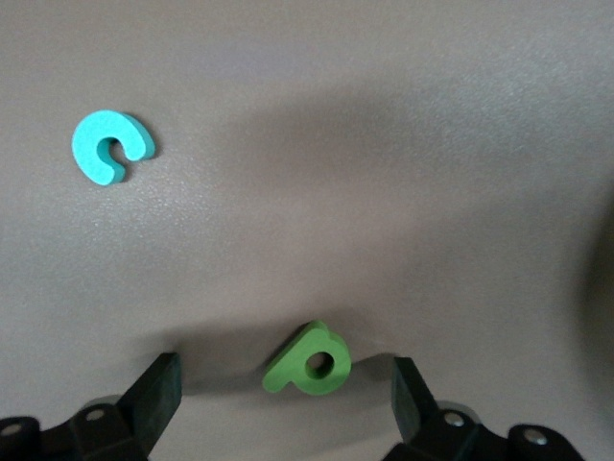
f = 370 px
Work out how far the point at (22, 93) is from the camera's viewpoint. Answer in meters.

0.129 meters.

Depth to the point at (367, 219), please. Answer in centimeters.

13.9 centimeters.

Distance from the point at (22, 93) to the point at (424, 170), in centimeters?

14.5 centimeters.

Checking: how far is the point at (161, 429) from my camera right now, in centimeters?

13.3 centimeters.

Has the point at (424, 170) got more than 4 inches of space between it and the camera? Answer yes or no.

Yes.

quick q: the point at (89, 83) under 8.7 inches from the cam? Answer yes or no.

Yes.

